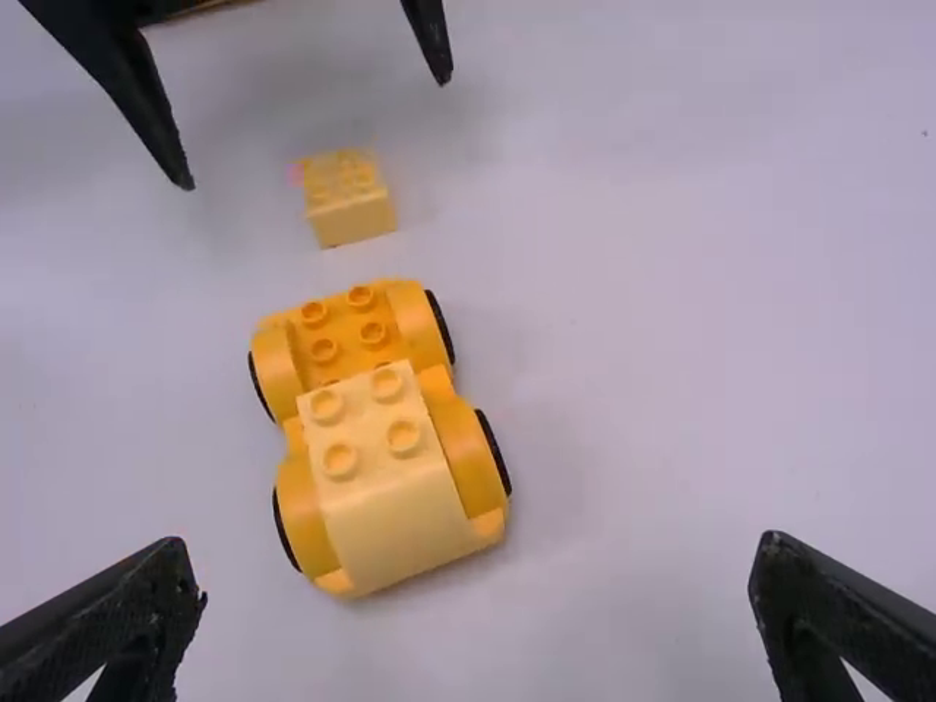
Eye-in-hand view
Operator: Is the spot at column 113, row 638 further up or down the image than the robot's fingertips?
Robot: Down
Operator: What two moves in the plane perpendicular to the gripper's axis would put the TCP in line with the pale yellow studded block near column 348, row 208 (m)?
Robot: Left: 0.048 meters, up: 0.028 meters
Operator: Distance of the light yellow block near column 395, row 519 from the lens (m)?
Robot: 0.136 meters
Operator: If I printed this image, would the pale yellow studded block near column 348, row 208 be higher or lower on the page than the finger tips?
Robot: Higher
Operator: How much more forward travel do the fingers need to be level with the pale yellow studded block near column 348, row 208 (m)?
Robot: 0.153 meters
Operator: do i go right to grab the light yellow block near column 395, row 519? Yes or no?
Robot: No
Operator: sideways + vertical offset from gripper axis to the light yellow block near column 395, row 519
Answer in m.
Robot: Left: 0.018 meters, down: 0.021 meters
